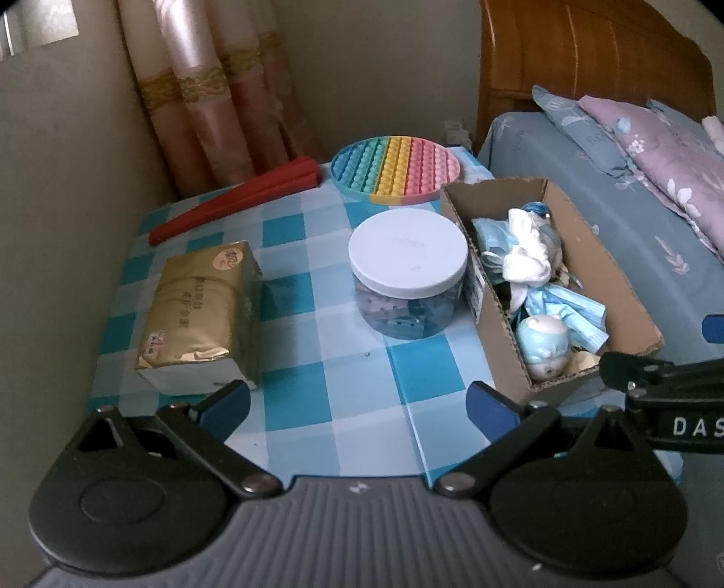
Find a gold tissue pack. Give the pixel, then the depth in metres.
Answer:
(199, 312), 0.257 metres

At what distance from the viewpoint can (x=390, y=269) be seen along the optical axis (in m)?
0.256

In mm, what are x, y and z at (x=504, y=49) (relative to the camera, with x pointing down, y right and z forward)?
(-808, 459, 767)

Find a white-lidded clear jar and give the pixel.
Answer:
[407,281]

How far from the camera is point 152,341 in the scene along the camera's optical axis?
0.794ft

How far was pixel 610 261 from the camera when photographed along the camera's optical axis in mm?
242

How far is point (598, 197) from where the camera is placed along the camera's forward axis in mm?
607

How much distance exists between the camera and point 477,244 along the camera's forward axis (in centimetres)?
35.1

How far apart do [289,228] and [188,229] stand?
0.534 ft

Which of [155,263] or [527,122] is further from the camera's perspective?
[527,122]

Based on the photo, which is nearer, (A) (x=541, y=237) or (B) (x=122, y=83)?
(A) (x=541, y=237)

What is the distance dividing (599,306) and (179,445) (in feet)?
0.956

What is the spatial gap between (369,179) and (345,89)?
0.778m

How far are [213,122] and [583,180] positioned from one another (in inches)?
32.00

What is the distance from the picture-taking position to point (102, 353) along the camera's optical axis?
314 mm

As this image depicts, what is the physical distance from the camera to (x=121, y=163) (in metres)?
0.410

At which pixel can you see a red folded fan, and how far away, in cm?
(235, 199), 44.9 cm

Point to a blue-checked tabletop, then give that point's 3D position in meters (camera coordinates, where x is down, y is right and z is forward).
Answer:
[317, 398], at (0.077, -0.034, 0.268)

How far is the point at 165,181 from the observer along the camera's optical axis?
57.6 cm

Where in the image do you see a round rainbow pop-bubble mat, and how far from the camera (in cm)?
[394, 170], 46.2 cm

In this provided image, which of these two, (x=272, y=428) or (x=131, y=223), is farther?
(x=131, y=223)

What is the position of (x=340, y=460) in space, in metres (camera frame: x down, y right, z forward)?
(0.117, -0.014, 0.233)
